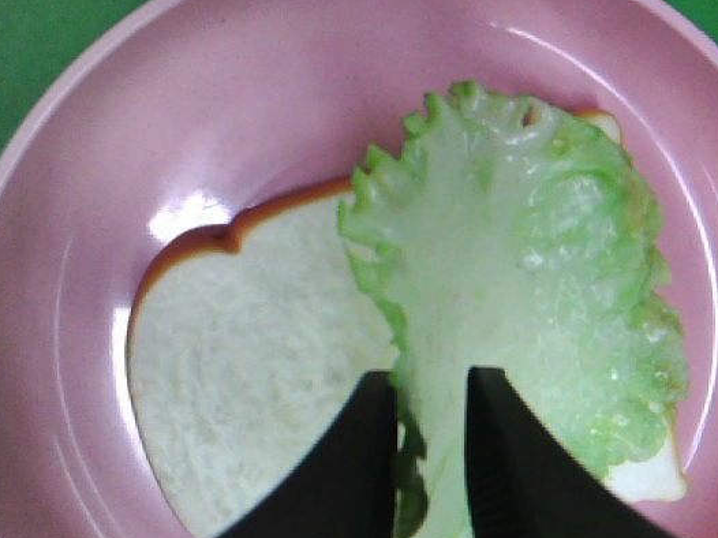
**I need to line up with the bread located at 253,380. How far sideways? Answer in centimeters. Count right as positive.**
-4.1

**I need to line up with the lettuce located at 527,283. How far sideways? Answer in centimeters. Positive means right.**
2.2

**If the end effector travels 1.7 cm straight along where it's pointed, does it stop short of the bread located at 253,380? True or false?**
true

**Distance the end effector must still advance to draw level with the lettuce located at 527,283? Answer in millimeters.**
31

